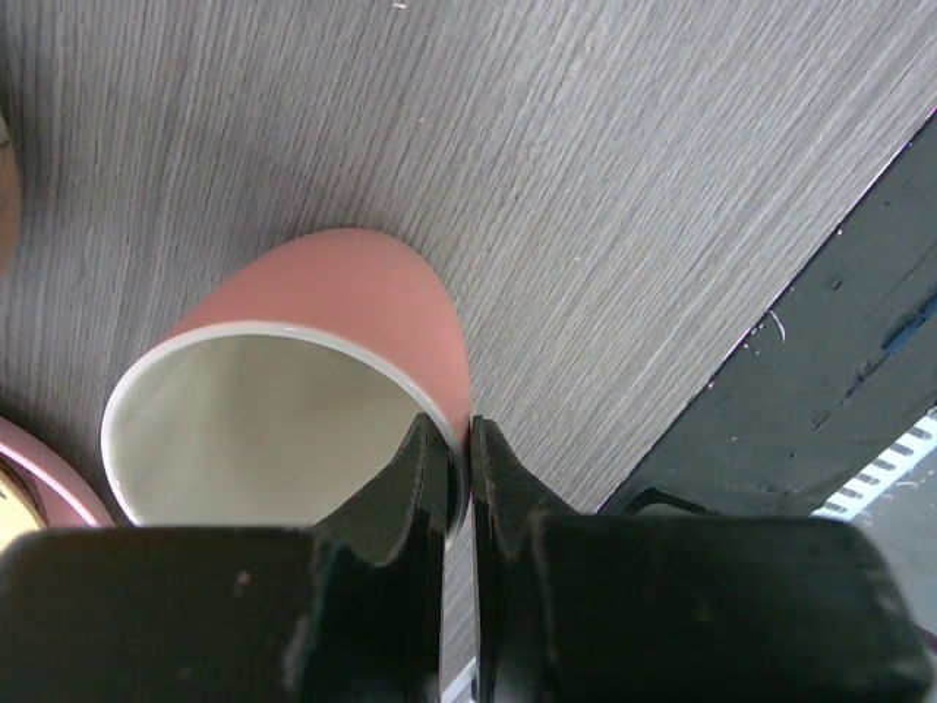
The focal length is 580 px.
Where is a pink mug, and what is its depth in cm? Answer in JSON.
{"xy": [284, 391], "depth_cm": 19.2}
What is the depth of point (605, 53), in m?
0.180
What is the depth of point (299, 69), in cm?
17.8
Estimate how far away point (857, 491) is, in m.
0.290
